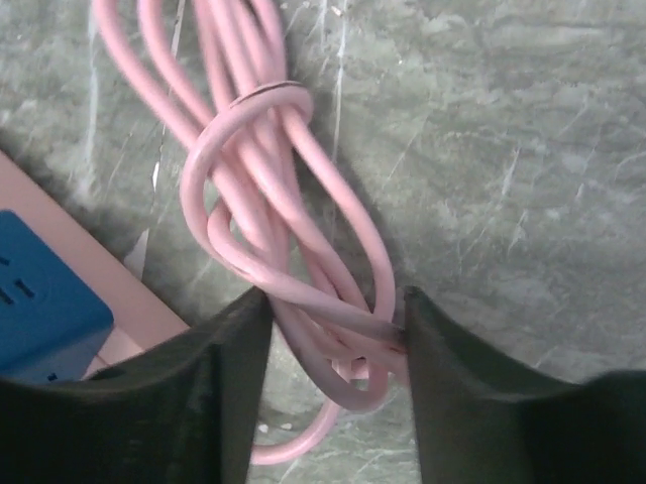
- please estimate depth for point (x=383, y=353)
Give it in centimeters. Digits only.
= 14.1
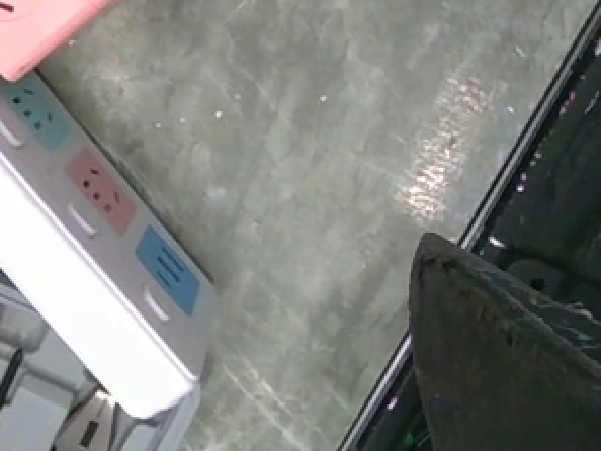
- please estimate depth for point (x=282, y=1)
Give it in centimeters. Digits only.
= 35.5
